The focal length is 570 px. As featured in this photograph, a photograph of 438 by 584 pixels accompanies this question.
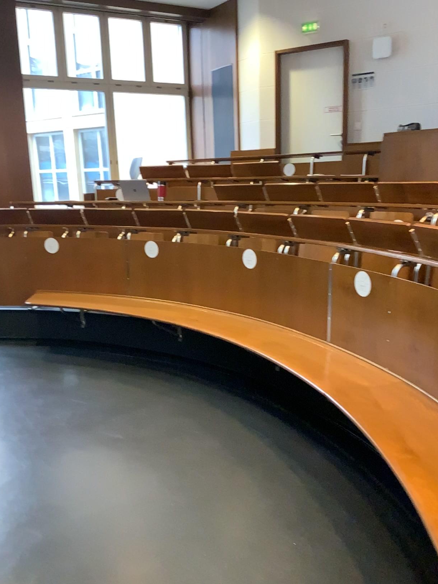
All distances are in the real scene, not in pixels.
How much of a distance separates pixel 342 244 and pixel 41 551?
224cm

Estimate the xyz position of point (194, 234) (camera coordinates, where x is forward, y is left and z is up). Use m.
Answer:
(4.56, 0.19, 0.46)

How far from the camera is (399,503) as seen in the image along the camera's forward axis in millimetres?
2621

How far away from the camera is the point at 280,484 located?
285cm

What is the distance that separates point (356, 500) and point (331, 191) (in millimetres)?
2766

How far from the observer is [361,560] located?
7.47 ft

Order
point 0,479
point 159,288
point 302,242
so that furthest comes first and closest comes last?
point 159,288 > point 302,242 > point 0,479

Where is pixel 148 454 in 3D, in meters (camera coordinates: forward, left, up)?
(3.21, 0.39, -0.91)

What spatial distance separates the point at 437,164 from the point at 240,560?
354 cm

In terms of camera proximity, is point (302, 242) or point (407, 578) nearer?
point (407, 578)

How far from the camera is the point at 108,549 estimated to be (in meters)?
2.40

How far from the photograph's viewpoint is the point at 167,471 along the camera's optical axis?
303 cm

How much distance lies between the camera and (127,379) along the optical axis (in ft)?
14.4

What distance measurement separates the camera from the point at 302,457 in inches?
122

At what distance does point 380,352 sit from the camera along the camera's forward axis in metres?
3.04

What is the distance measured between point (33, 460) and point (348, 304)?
6.52 feet

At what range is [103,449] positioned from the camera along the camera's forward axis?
328cm

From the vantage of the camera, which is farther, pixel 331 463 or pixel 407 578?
pixel 331 463

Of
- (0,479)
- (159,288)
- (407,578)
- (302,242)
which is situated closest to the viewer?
(407,578)

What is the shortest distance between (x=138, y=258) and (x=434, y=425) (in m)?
3.14

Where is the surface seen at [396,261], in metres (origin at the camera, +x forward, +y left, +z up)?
(2.95, -0.92, 0.16)

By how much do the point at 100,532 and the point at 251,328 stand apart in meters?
1.71
